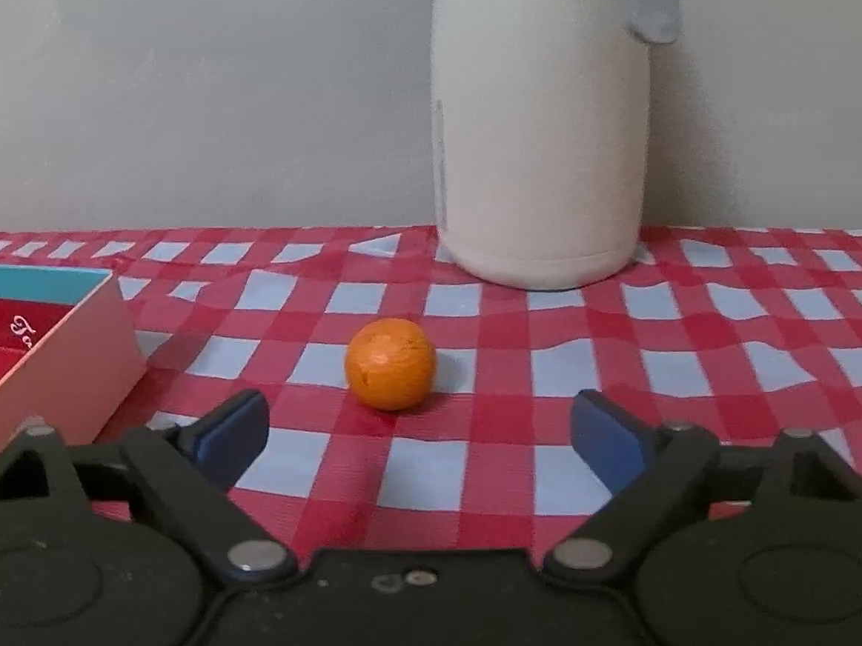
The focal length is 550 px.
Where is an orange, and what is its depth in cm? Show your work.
Position in the image: (388, 357)
Opposite edges: (390, 318), (390, 410)
Size in pixels = 410 - 318 = 92 px
True size ≈ 3.7 cm
Depth = focal length · true size / size in pixels = 550 · 3.7 / 92 = 22.1 cm
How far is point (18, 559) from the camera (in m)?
0.04
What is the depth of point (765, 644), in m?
0.04
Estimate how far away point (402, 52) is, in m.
0.39
